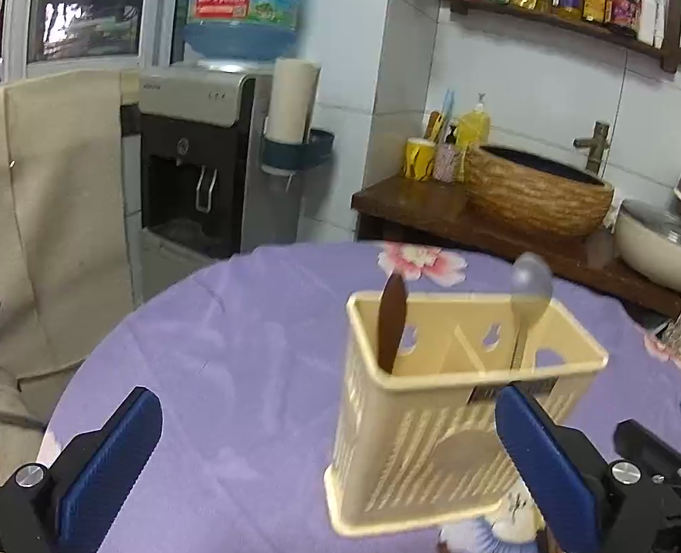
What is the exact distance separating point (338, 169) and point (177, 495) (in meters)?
0.870

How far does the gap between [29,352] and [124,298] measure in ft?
1.050

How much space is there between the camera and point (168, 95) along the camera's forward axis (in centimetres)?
78.7

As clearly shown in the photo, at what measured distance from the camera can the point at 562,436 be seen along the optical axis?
0.267ft

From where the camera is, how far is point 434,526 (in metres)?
0.257

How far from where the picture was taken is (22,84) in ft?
1.902

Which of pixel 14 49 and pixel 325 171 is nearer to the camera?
pixel 14 49

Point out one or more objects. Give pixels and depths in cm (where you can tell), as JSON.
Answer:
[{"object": "water dispenser", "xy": [208, 164]}, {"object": "grey spoon", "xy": [529, 286], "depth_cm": 24.9}, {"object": "woven basin", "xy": [538, 190], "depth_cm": 77.3}, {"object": "pan", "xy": [671, 245], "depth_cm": 63.7}, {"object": "brown wooden-handled spoon", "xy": [391, 326], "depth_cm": 22.3}, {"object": "cream utensil basket", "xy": [438, 422], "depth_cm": 19.1}]

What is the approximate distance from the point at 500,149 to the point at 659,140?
519 mm

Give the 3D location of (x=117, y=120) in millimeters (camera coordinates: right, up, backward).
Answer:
(-521, 364, -830)

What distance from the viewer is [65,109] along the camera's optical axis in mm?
695

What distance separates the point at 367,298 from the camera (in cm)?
22.4

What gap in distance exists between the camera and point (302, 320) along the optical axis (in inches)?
17.96

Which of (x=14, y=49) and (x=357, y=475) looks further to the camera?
(x=14, y=49)

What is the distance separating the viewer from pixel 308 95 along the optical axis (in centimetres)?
76.2

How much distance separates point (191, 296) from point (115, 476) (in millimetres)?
405

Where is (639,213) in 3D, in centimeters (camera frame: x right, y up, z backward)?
(64.2, 13.0, -72.3)

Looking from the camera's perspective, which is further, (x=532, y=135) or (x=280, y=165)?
(x=532, y=135)
